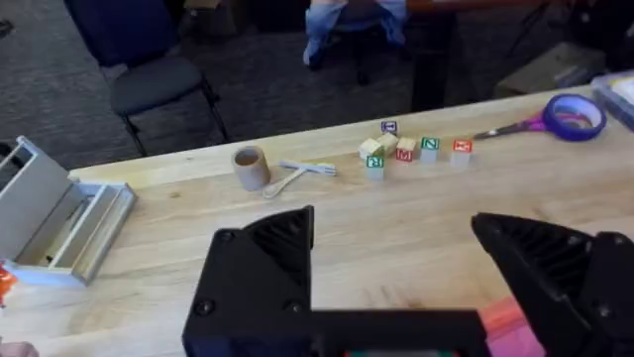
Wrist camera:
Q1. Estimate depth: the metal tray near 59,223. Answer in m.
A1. 0.619 m

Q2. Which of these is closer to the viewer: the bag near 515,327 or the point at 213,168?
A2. The bag near 515,327

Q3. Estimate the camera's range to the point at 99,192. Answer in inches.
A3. 24.7 in

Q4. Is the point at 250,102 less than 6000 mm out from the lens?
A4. Yes

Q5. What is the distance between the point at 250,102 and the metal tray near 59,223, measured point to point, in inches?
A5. 76.2 in

